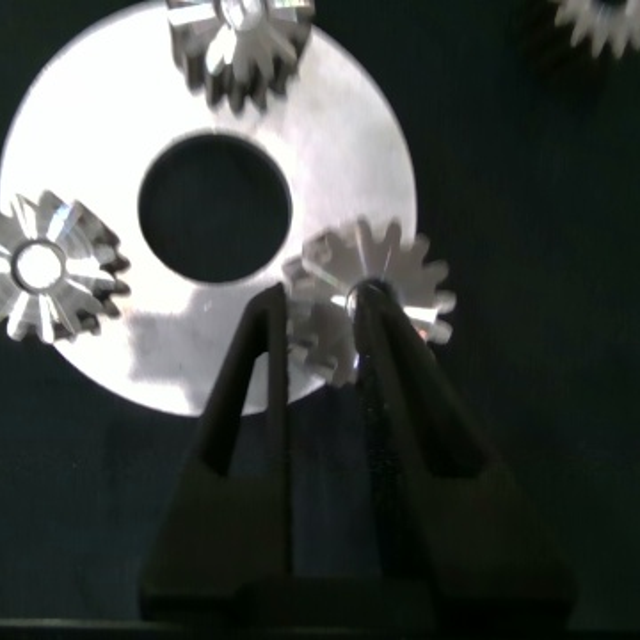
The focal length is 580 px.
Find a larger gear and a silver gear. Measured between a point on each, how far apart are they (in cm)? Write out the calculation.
Larger gear: at (240, 38), depth ≈ 16.9 cm
Silver gear: at (47, 264), depth ≈ 15.7 cm
Difference across the image ≈ 8.5 cm
Depth difference = 16.9 − 15.7 = 1.2 cm
Distance = √(difference across the image² + depth difference²) = √(8.5² + 1.2²) = 8.6 cm
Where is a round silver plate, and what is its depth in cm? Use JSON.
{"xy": [111, 109], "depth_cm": 18.5}
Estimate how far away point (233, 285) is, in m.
0.194
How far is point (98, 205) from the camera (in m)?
0.184
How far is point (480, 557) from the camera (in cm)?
7.0
